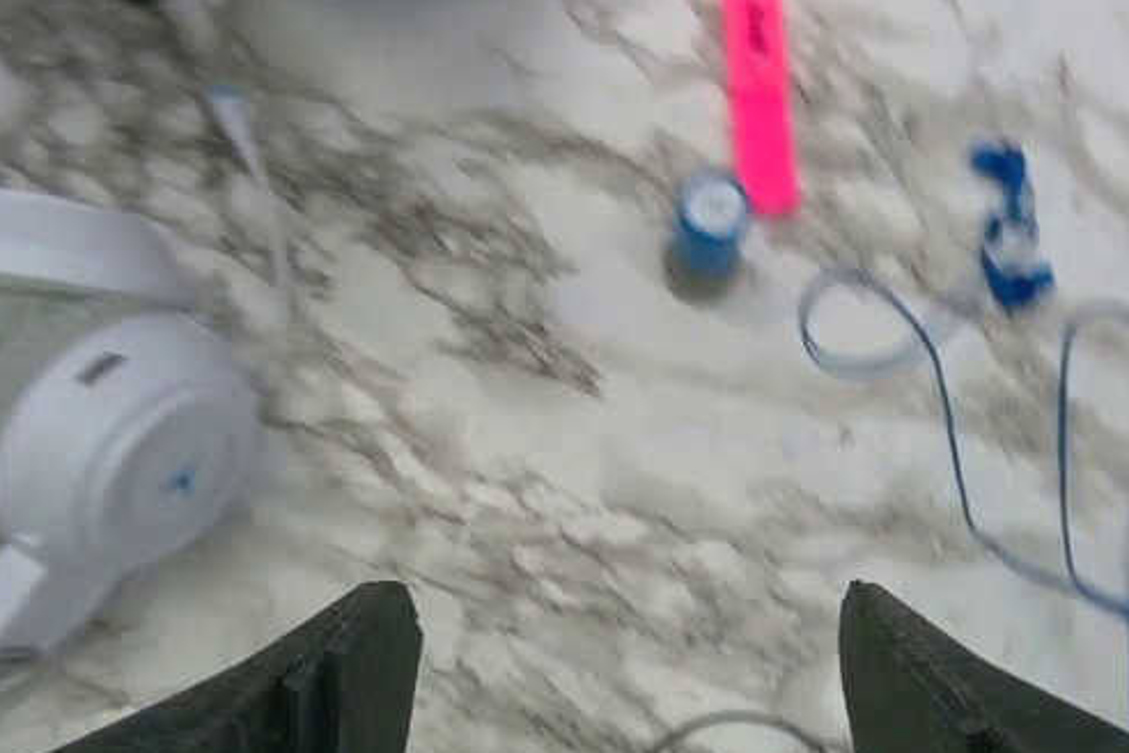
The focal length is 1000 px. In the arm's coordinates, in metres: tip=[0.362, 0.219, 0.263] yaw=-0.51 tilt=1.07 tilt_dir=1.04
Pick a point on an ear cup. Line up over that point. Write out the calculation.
Ear cup: at (63, 322)
Going straight down, the gripper lands at: (631, 646)
Gap right in the image ≈ -0.184 m
Gap up in the image ≈ 0.101 m
Image right, in the arm's axes = (cos(yaw), sin(yaw)) = (cos(-0.51), sin(-0.51)) = (0.873, -0.488)
Image up, in the arm's axes = (-sin(yaw), cos(yaw)) = (0.488, 0.873)
Move = gap right × image right + gap up × image up = -0.184 × (0.873, -0.488) + 0.101 × (0.488, 0.873) = (-0.111, 0.178) m
New position = tip + move = (0.362, 0.219) + (-0.111, 0.178) = (0.251, 0.397) m
Distance to move = √((-0.111)² + 0.178²) = 0.210 m
Lined up before the move (within 0.02 m)? 0.210 ≥ 0.02, so no
